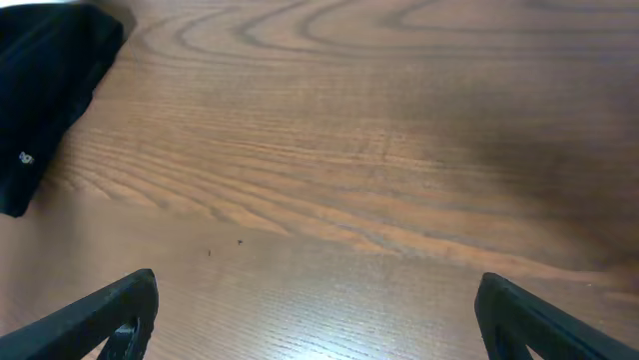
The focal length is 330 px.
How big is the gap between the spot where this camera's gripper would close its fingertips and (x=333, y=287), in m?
0.203

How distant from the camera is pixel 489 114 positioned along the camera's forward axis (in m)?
0.284

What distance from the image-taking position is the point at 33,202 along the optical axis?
47.4 centimetres

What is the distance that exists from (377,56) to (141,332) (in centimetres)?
32.6

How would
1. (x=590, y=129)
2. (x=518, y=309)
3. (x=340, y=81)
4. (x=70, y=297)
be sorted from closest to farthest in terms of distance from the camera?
(x=518, y=309), (x=590, y=129), (x=340, y=81), (x=70, y=297)

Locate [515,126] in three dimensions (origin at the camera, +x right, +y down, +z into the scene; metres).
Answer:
(0.169, -0.044, 0.274)

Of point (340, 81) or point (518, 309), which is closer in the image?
point (518, 309)

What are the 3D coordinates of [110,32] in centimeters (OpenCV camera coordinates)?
(-31.0, -21.9, 48.2)

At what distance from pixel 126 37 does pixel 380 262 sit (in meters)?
0.524

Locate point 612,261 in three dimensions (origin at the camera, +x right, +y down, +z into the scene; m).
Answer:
(0.208, 0.058, 0.225)

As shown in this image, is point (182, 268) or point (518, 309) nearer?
point (518, 309)

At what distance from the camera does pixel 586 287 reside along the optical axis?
22.6 cm

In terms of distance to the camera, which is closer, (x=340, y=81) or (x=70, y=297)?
(x=340, y=81)

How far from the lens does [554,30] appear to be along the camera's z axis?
28.5 cm

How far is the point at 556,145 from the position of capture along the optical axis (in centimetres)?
25.8

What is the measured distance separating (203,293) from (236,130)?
18.2 cm

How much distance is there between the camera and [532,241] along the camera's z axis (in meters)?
0.245

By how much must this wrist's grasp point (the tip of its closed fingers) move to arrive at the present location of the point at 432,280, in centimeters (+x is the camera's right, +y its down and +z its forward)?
(9.4, 4.8, 16.7)

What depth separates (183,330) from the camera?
32.7cm

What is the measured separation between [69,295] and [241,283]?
24.5 cm

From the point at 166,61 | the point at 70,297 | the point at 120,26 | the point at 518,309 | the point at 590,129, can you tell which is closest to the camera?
the point at 518,309

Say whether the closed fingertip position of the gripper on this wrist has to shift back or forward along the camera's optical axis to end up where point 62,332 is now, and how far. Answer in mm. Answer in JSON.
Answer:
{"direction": "back", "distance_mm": 33}

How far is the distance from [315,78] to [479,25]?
172 millimetres

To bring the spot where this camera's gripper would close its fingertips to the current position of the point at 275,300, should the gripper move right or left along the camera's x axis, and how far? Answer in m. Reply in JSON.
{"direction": "left", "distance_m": 0.038}

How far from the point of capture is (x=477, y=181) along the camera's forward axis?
0.272 meters

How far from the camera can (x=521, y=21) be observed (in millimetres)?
298

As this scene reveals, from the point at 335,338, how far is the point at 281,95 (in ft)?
0.842
